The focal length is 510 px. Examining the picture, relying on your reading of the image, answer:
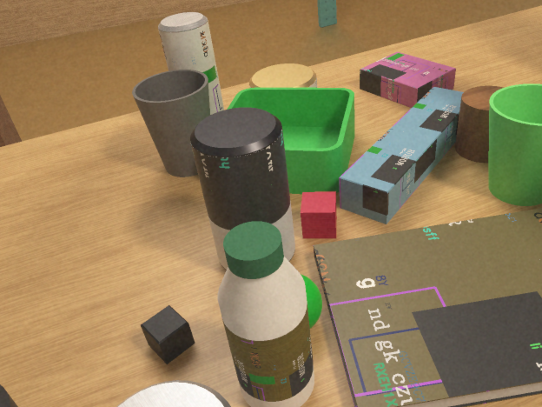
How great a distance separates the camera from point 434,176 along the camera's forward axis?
0.490 meters

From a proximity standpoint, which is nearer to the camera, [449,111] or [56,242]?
[56,242]

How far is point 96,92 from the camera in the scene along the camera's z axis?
274.4cm

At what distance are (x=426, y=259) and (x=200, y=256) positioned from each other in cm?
18.6

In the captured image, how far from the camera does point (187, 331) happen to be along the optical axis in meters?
0.352

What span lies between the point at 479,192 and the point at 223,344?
0.271 metres

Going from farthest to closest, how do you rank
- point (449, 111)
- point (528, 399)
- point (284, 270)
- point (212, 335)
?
point (449, 111) > point (212, 335) > point (528, 399) > point (284, 270)

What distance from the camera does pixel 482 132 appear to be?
0.481 metres

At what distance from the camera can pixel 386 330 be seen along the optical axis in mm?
337

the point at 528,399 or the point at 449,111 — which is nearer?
the point at 528,399

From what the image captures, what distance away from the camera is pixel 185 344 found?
35.6cm

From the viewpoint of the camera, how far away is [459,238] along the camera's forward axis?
0.398 m

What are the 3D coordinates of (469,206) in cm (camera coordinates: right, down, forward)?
(17.6, 0.3, 44.9)

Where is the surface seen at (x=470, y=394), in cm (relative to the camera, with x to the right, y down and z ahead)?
(11.7, 11.1, 29.6)

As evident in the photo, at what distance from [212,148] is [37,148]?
0.382 meters

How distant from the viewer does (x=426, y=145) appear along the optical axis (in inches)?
18.52

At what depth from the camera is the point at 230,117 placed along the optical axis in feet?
1.213

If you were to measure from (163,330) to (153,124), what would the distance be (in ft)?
0.746

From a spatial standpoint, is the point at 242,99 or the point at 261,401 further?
the point at 242,99

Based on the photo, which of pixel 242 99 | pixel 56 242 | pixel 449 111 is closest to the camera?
pixel 56 242

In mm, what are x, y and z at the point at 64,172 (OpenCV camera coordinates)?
(-233, -35, 574)

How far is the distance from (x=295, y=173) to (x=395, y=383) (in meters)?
0.226

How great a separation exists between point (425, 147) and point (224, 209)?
8.32 inches
